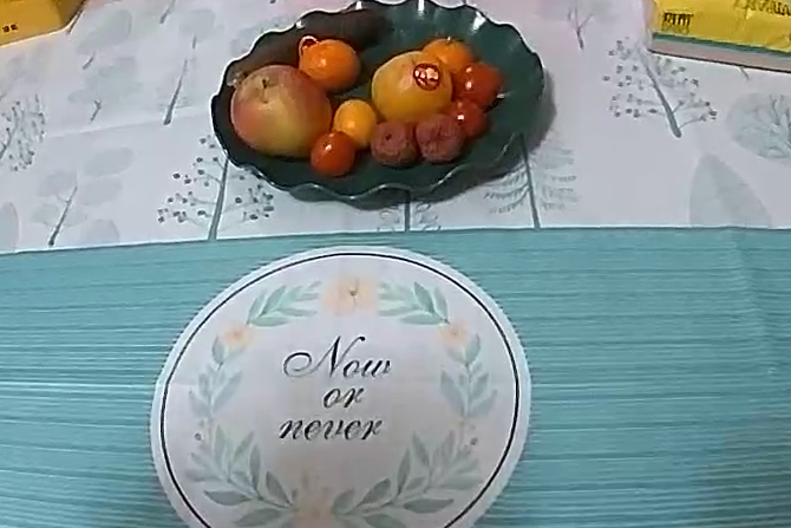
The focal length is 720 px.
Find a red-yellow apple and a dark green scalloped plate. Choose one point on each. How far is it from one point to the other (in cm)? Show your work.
Red-yellow apple: at (281, 110), depth ≈ 45.4 cm
Dark green scalloped plate: at (515, 110), depth ≈ 47.7 cm
Difference across the image ≈ 16.1 cm
Depth difference = 47.7 - 45.4 = 2.3 cm
Straight-line distance = √(difference across the image² + depth difference²) = √(16.1² + 2.3²) = 16.3 cm
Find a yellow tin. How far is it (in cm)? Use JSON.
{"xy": [10, 5], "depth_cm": 69.3}
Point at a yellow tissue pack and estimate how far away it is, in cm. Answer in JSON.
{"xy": [723, 11], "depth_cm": 47.1}
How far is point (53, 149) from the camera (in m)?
0.573
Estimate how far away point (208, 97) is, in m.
0.574
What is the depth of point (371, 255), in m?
0.442
